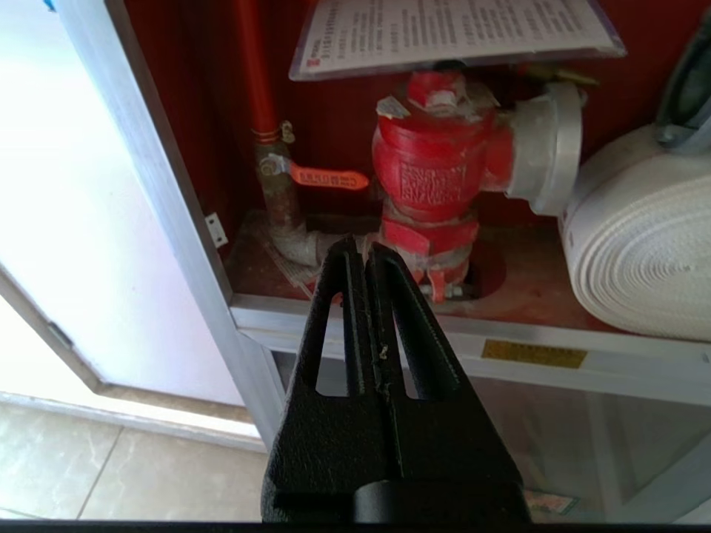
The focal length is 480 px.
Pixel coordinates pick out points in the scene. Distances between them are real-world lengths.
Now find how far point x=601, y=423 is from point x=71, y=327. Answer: ~43.8 in
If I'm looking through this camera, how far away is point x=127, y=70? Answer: ~12.5 in
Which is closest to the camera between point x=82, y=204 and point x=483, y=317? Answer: point x=483, y=317
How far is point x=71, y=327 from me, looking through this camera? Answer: ~44.0 in
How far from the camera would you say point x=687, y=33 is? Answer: ~15.6 in
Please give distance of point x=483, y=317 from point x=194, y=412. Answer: ~40.8 in
